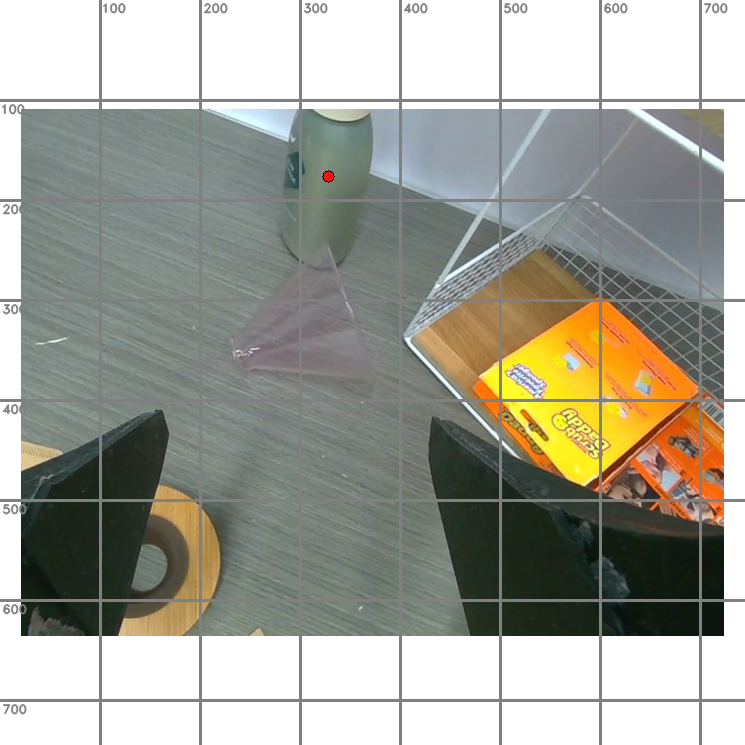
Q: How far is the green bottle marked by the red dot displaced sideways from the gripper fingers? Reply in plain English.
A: Estimate: 2.1 centimeters right.
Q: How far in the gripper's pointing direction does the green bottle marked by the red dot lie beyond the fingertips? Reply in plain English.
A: 26.4 centimeters more.
